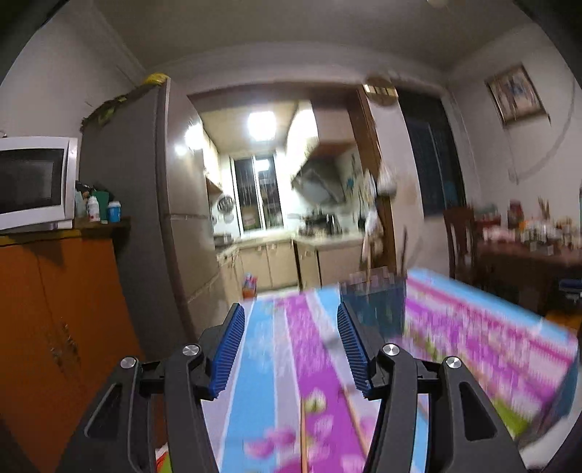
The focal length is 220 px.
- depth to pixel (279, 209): 149.3 inches
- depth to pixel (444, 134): 70.4 inches
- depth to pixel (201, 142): 49.7 inches
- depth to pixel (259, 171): 145.2 inches
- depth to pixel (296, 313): 26.4 inches
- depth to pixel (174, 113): 32.4 inches
